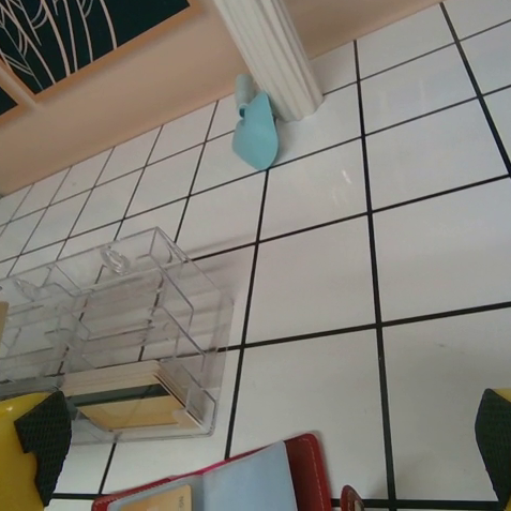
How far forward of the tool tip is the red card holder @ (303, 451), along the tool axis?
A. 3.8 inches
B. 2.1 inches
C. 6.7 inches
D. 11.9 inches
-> A.
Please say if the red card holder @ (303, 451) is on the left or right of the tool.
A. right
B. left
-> A.
